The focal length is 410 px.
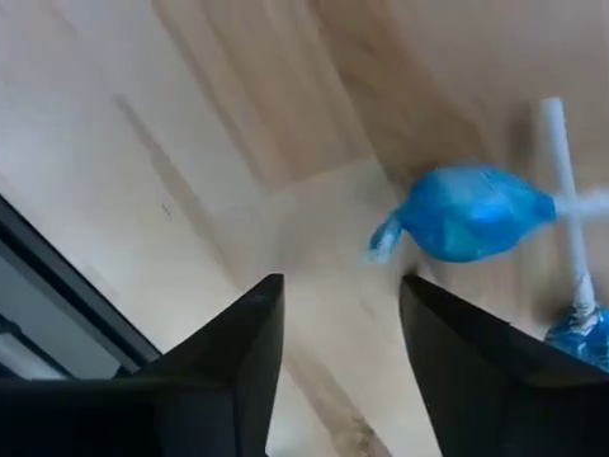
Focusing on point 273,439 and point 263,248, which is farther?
point 273,439

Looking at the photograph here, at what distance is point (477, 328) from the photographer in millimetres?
74

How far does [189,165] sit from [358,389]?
0.09 meters

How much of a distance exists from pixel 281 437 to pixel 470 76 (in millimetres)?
144

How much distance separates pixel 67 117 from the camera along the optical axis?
0.295 ft

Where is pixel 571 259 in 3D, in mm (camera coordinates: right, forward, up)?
(56, 85, -7)

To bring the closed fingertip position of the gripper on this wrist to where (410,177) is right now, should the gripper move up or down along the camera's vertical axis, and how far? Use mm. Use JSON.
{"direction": "up", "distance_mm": 28}

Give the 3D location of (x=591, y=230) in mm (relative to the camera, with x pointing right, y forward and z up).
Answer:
(57, 80, 0)

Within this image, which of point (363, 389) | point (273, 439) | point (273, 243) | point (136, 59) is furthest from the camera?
point (273, 439)

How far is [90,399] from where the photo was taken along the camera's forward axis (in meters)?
0.03

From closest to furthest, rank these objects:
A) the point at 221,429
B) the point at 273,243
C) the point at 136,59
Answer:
1. the point at 221,429
2. the point at 136,59
3. the point at 273,243

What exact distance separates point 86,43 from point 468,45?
7.0 centimetres

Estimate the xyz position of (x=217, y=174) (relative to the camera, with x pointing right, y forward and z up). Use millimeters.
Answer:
(-19, 92, 12)

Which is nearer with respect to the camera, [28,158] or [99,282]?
[28,158]

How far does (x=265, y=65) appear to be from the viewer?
76 mm

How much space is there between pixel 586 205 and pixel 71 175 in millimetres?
110

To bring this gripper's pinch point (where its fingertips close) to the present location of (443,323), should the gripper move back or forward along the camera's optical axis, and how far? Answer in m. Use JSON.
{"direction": "back", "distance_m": 0.029}

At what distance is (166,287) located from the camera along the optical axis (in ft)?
0.38

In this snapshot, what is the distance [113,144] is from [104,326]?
6.9cm

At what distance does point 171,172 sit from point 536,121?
7.3cm

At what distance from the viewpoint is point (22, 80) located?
0.09 meters

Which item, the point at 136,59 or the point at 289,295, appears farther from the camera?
the point at 289,295

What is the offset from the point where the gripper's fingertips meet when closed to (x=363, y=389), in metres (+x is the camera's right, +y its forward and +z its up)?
(0.006, 0.022, -0.033)

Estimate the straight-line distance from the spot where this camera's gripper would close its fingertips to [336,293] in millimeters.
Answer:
5

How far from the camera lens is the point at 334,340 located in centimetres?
11.9

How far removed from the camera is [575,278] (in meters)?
0.09

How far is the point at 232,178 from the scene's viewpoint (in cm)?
9.2
